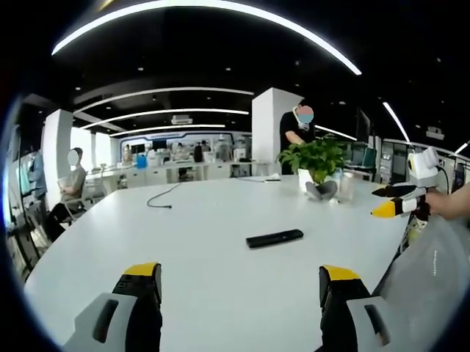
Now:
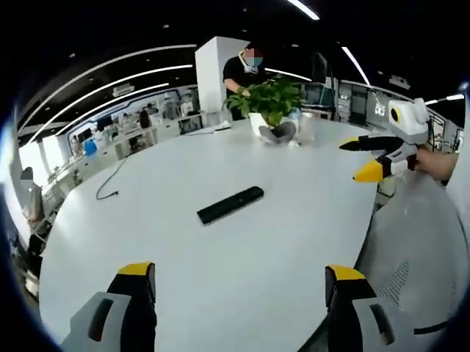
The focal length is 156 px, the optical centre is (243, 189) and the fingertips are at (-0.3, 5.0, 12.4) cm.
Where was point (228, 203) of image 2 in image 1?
[273, 237]
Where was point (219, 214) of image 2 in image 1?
[265, 244]
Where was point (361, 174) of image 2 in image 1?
[377, 210]
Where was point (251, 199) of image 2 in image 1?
[292, 238]
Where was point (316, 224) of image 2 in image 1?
[342, 264]
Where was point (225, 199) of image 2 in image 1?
[271, 234]
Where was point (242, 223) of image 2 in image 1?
[282, 254]
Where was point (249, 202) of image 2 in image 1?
[290, 240]
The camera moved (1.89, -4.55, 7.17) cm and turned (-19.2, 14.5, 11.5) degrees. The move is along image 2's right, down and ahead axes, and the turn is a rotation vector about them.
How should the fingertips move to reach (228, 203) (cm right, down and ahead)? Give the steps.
Same point in image 1: (273, 237)
Lens distortion: too large to triangulate
Estimated depth ≈ 32.4 cm
Right of the camera = (x - centre x) * depth / focal length = (228 - 243) * 32.4 / 156 = -3.1 cm
Down from the camera = (y - centre y) * depth / focal length = (203 - 189) * 32.4 / 156 = 2.9 cm
Offset = (right, down, depth) - fingertips = (-3.1, 2.9, 32.4) - (-0.3, 5.0, 12.4) = (-2.8, -2.1, 20.0) cm
Is that point where the fingertips would close? no
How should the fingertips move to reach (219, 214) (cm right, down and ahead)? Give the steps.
Same point in image 1: (265, 244)
Lens distortion: too large to triangulate
Estimated depth ≈ 30.3 cm
Right of the camera ≈ -4.6 cm
Down from the camera ≈ 5.0 cm
Offset = (right, down, depth) - fingertips = (-4.6, 5.0, 30.3) - (-0.3, 5.0, 12.4) = (-4.3, 0.0, 17.9) cm
Is that point where the fingertips would close? no
